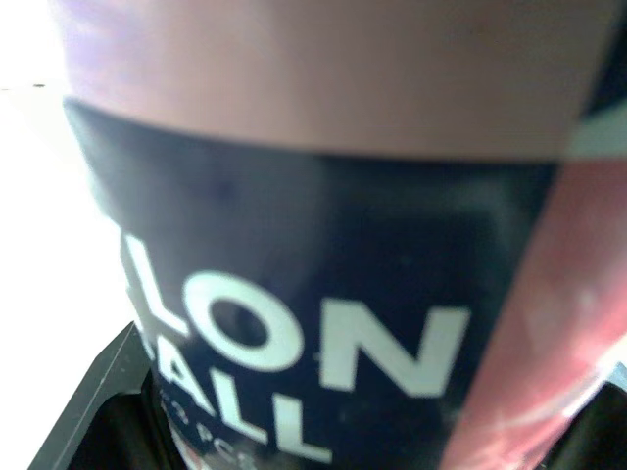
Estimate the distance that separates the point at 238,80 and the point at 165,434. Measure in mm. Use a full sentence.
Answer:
The vector from the point at 238,80 to the point at 165,434 has a length of 63 millimetres.
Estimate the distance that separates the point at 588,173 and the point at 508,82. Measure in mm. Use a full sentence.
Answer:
The vector from the point at 588,173 to the point at 508,82 has a length of 11 millimetres.
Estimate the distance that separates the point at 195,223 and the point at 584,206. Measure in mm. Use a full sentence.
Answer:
The vector from the point at 195,223 to the point at 584,206 has a length of 37 millimetres.
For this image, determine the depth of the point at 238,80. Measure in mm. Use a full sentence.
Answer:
The camera is separated from the point at 238,80 by 32 millimetres.
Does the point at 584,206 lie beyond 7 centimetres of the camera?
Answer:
Nope.
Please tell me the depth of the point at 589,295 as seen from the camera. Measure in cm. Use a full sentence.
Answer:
The point at 589,295 appears at a camera distance of 4.1 centimetres.
